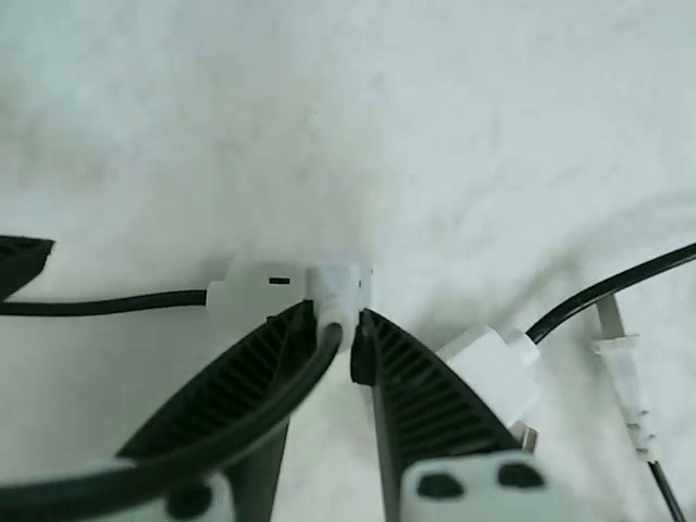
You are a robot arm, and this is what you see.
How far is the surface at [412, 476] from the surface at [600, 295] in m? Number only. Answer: 0.106
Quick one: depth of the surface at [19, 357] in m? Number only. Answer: 0.163
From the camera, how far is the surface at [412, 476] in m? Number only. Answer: 0.077
